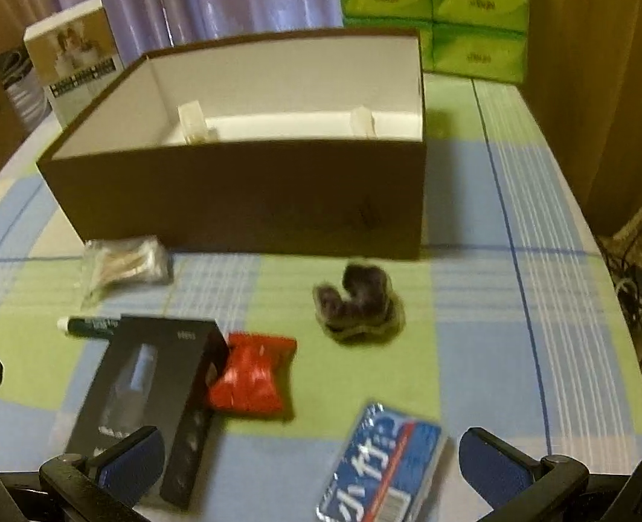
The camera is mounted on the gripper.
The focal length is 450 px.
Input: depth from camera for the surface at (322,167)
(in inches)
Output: Close to 12.4 in.
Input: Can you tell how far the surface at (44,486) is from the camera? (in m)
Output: It's about 0.070 m away.
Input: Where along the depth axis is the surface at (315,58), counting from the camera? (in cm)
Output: That's 48.9 cm.
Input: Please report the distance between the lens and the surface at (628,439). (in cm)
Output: Somewhere near 24.2 cm.
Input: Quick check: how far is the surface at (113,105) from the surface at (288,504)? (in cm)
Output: ~44.9 cm
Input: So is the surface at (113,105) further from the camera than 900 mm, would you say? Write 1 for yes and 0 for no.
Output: 0
